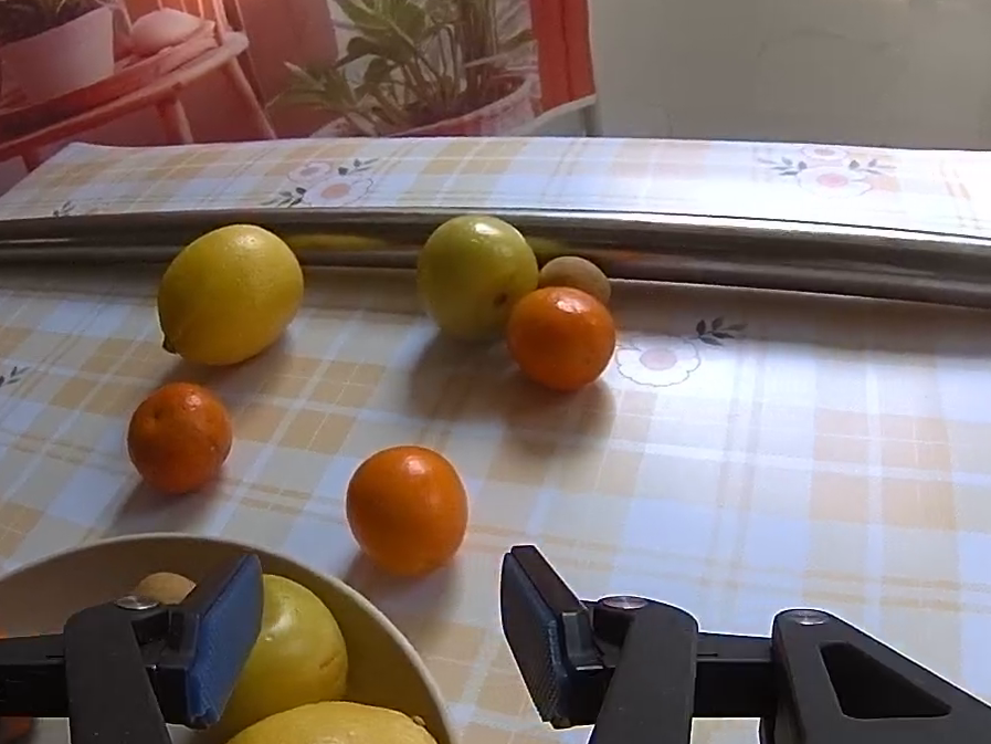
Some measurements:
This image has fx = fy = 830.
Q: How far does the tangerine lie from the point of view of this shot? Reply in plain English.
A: The tangerine sits about 233 millimeters away.
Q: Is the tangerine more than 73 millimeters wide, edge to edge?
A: no
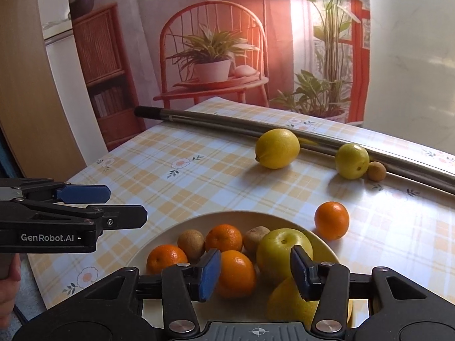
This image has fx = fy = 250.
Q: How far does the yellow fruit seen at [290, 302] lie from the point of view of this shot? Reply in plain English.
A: The yellow fruit seen at [290, 302] sits about 141 millimeters away.
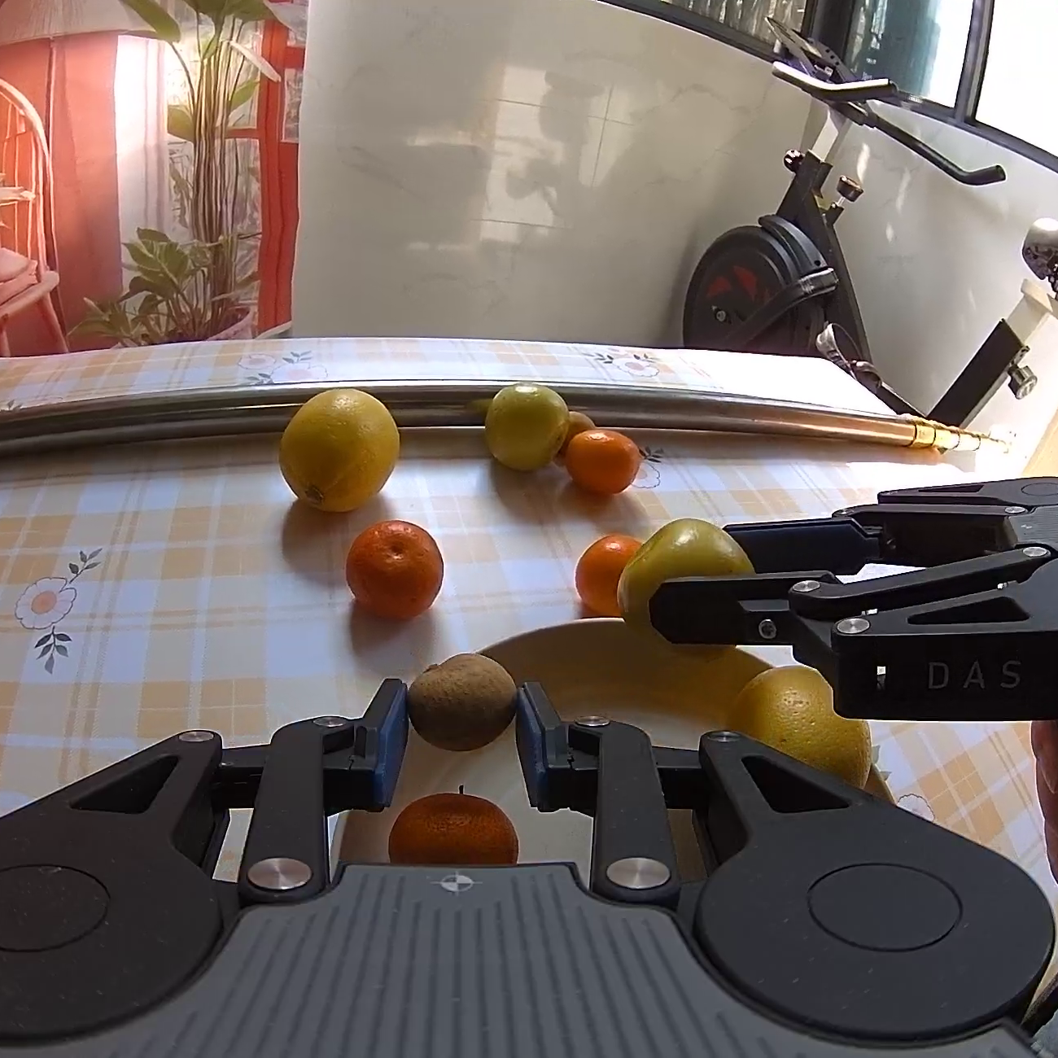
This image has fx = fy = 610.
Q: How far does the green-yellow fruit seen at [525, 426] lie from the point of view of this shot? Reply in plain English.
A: The green-yellow fruit seen at [525, 426] sits about 312 millimeters away.
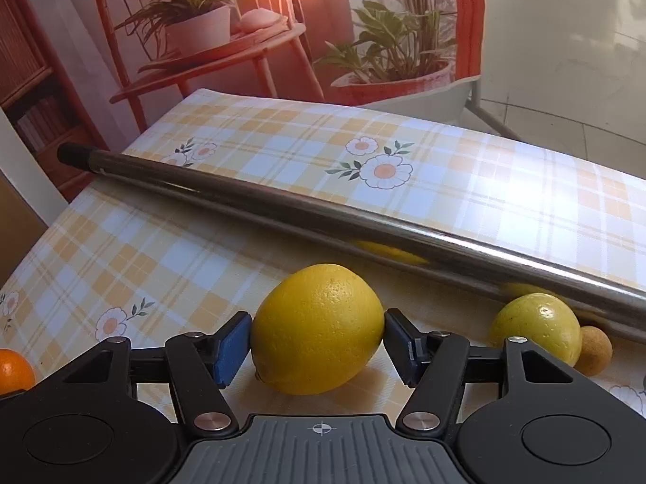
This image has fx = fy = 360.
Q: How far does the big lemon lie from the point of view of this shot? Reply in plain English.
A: The big lemon sits about 119 millimeters away.
